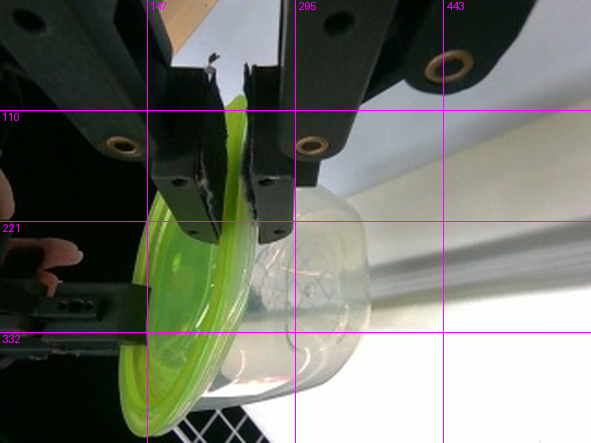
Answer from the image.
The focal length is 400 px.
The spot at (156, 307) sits 164 millimetres from the camera.
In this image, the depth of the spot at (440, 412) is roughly 508 millimetres.
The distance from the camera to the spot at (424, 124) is 342 millimetres.
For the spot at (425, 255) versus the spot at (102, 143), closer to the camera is the spot at (102, 143).
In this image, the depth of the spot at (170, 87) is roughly 78 millimetres.
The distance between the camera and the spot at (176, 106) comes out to 77 millimetres.
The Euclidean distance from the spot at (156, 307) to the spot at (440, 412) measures 466 millimetres.
